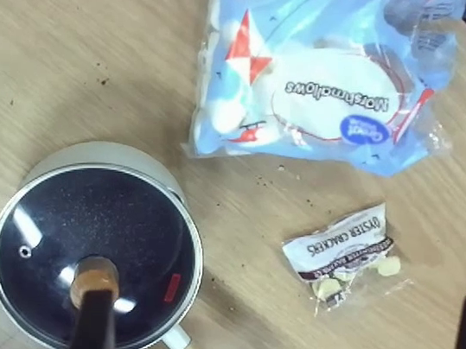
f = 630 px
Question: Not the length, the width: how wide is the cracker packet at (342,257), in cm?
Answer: 9.4 centimetres

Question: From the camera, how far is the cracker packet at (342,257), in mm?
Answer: 596 millimetres

